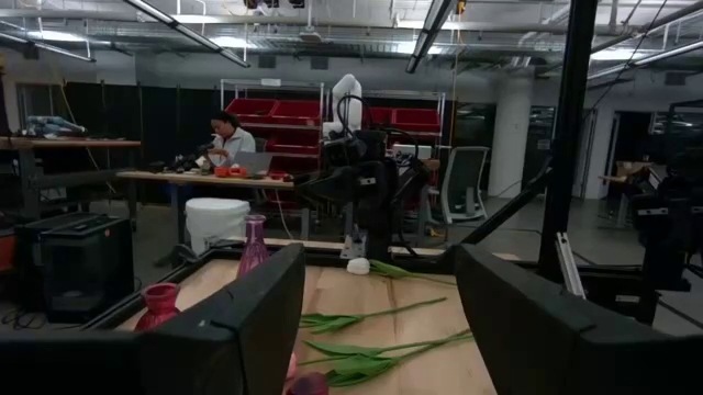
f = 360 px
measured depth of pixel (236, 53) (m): 4.83
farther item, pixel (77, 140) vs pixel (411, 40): pixel (411, 40)
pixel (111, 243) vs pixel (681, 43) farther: pixel (681, 43)
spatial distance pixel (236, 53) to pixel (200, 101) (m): 1.30
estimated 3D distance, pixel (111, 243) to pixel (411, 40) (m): 3.80
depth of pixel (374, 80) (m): 4.84
